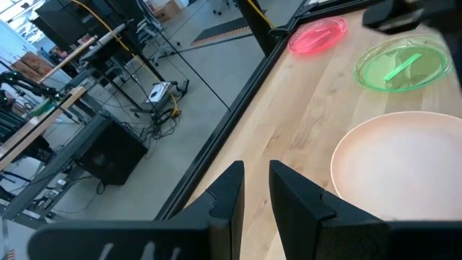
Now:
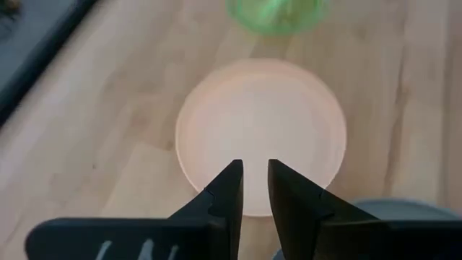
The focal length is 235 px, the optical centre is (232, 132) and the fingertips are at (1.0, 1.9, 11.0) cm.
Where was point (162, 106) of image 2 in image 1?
[313, 157]
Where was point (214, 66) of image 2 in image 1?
[352, 123]
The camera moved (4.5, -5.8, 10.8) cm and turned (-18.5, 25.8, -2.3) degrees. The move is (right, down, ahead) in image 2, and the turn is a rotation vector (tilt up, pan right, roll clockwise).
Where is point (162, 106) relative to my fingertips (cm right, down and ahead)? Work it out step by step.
Match in image 1: (313, 157)
Lens distortion: small
Without the rotation = (313, 157) rotated by (18.5, -25.8, 2.3) degrees = (204, 81)
Disparity in x = 204 - 162 = 42 px
Pixels from centre = 204 - 232 = -28 px
Depth = (focal length * move right - pixels from centre * move ahead) / disparity = (235 * 4.5 - (-28) * 10.8) / 42 = (1057.5 - (-302.4)) / 42 = 1359.9 / 42 = 32.4 cm
Right of the camera = (x - centre x) * depth / focal length = (162 - 232) * 32.4 / 235 = -9.7 cm
Down from the camera = (y - centre y) * depth / focal length = (106 - 132) * 32.4 / 235 = -3.6 cm
From the fingertips = (right, down, depth) - fingertips = (-9.7, -3.6, 32.4) - (1.0, 1.9, 11.0) = (-10.7, -5.5, 21.4) cm
Is that point where the fingertips would close? no
